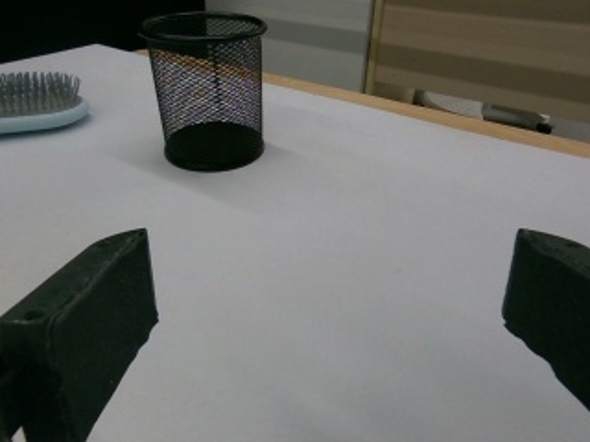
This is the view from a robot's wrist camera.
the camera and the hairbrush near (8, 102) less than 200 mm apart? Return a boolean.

False

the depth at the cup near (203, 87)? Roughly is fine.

27 cm

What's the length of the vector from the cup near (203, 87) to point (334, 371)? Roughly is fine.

20 cm

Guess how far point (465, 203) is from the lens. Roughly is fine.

28 cm

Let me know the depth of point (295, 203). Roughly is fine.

27 cm

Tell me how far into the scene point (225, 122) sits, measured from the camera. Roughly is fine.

29 cm

